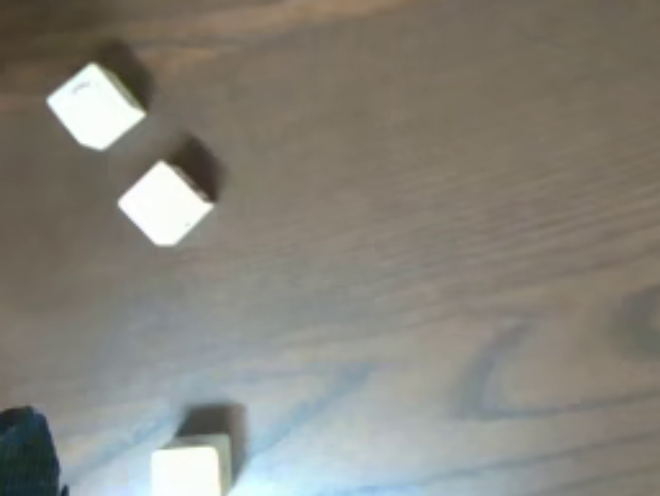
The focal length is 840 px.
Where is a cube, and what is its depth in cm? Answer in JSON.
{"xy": [93, 104], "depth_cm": 41.6}
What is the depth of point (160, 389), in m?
0.43
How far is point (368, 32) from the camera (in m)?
0.45
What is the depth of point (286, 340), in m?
0.44
